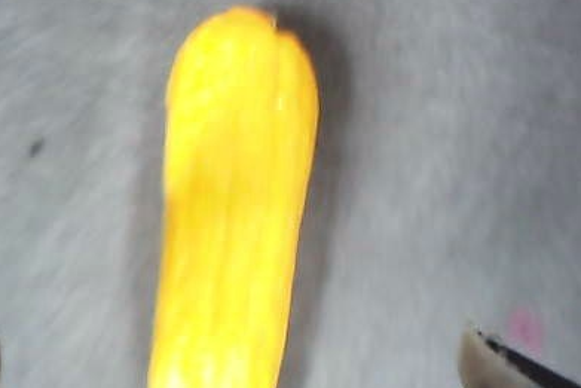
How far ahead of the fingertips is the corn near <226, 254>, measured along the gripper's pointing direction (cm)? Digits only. 4.2
